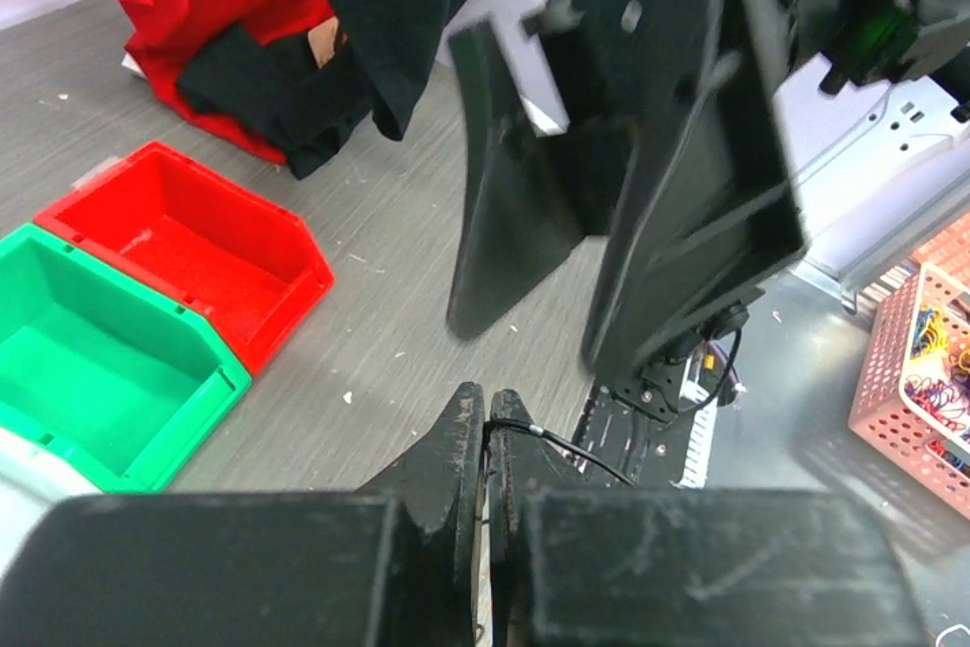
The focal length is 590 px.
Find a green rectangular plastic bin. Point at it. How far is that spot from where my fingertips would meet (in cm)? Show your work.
Where the fingertips would meet: pixel (482, 393), depth ≈ 14.9 cm
Green rectangular plastic bin: pixel (55, 346), depth ≈ 44.2 cm
Forward = object depth − fingertip depth = 44.2 − 14.9 = 29.3 cm
Right of the fingertips ≈ -32.7 cm
Down from the fingertips ≈ 0.1 cm
Distance = √(forward² + right² + down²) = √(29.3² + (-32.7)² + 0.1²) = 43.9 cm
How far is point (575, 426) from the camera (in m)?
0.561
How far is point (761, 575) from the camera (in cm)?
3.2
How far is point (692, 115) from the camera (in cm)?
15.4
